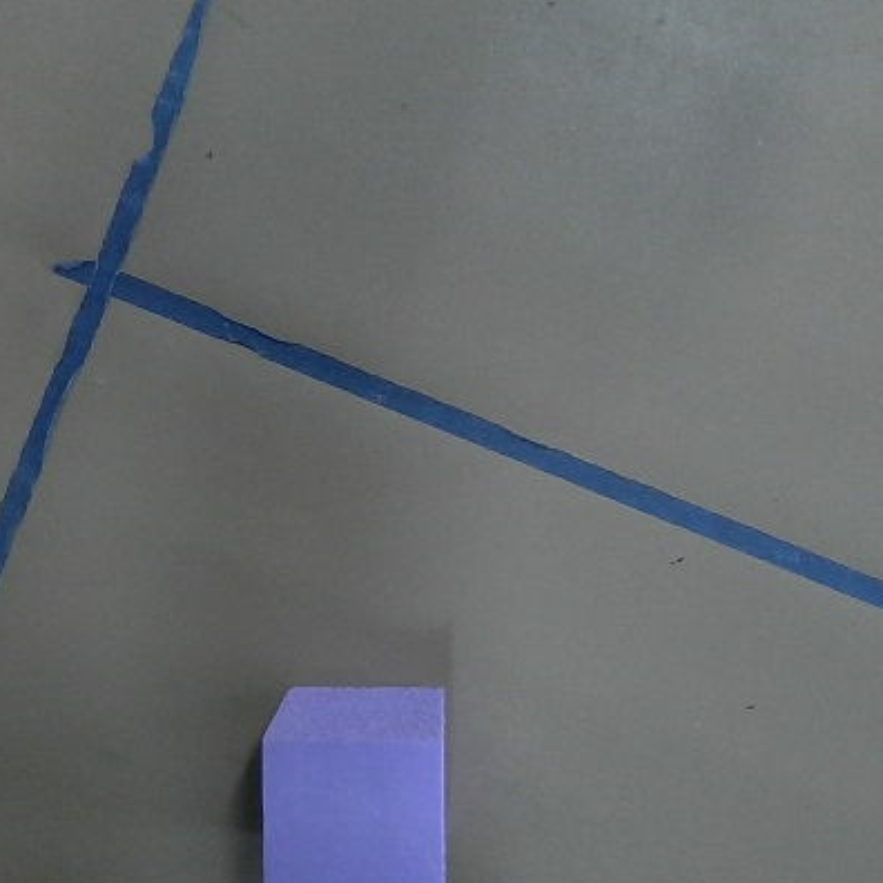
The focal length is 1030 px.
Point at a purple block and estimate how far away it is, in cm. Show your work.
Pixel: (353, 757)
Edge pixels: (264, 800), (442, 800)
Apparent size = 442 - 264 = 178 px
Real size: about 5.9 cm
Depth = focal length * real size / apparent size = 1030 * 5.9 / 178 = 34.1 cm
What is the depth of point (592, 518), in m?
0.39
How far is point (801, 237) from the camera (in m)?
0.39
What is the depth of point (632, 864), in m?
0.40
